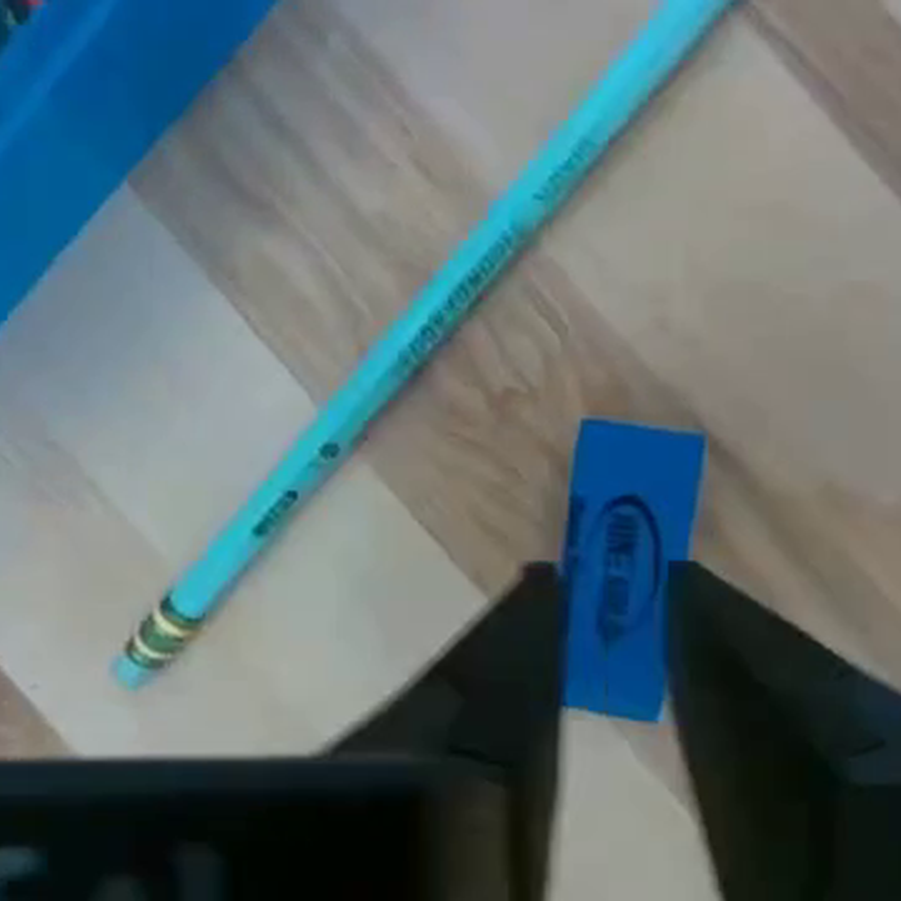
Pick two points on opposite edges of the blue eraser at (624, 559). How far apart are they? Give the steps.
Actual size ≈ 4.4 cm
Endpoints: (603, 711), (644, 426)
Apparent size = √((644 - 603)² + (711 - 426)²) = 288 px
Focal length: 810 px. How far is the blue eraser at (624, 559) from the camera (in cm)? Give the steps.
Distance from the camera = focal length · actual size / apparent size = 810 · 4.4 / 288 = 12.4 cm
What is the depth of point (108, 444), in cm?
15.2
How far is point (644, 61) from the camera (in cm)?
12.1
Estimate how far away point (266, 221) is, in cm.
14.0
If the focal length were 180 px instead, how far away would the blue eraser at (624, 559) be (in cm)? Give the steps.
Distance from the camera = focal length · actual size / apparent size = 180 · 4.4 / 288 = 2.8 cm
